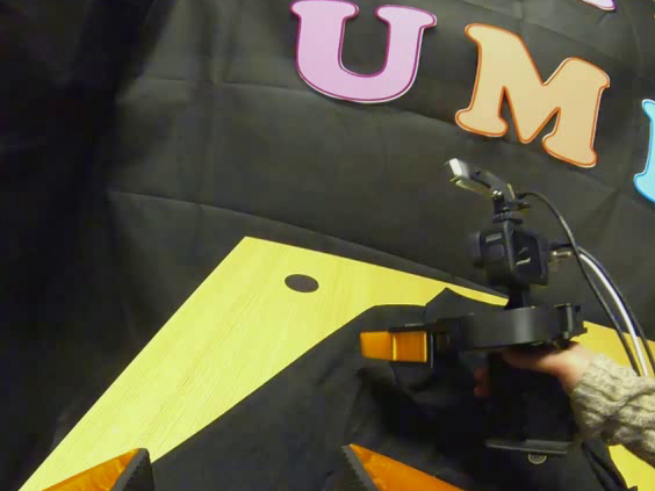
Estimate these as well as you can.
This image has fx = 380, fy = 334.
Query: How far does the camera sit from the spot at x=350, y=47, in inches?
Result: 28 inches
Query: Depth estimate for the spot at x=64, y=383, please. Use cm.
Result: 60 centimetres
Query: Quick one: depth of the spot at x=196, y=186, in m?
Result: 0.80 metres
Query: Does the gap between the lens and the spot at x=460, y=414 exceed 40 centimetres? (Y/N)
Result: N
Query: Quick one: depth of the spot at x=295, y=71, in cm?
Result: 74 centimetres
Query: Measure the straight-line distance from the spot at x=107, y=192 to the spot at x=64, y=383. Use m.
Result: 0.53 metres
